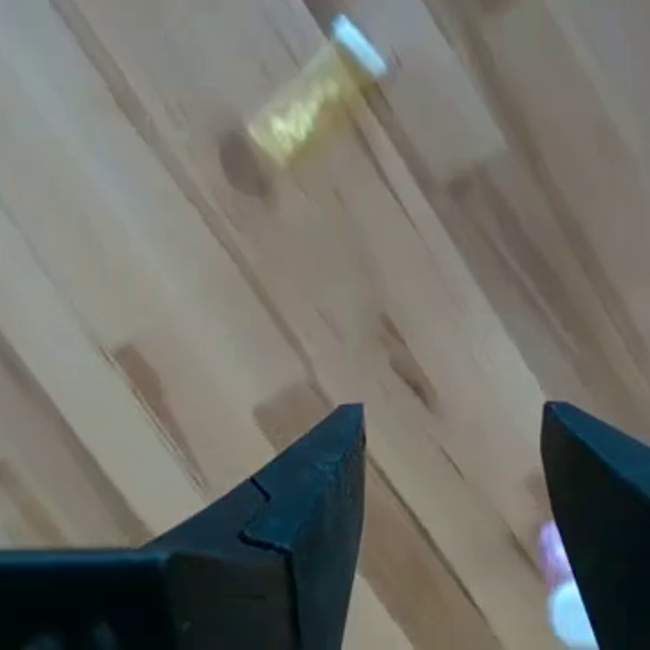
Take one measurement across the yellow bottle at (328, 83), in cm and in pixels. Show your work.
Real size: about 6.9 cm
Opposite edges: (266, 157), (366, 38)
Size in pixels = sqrt((366 - 266)^2 + (157 - 38)^2) = 155 px
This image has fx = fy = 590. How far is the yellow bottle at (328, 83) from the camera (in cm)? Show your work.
Distance = focal length * real size / size in pixels = 590 * 6.9 / 155 = 26.3 cm
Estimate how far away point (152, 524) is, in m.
0.311
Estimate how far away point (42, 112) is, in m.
0.273
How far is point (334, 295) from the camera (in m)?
0.280
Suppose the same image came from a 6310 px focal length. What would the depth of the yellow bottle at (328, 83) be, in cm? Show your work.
Distance = focal length * real size / size in pixels = 6310 * 6.9 / 155 = 280.9 cm
